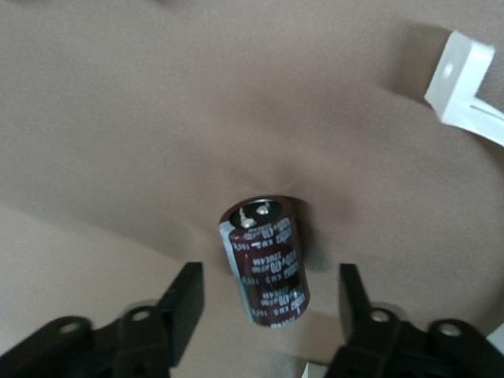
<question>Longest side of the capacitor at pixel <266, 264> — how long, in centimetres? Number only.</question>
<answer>5.4</answer>
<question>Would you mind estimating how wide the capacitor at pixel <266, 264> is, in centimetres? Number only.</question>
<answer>2.8</answer>
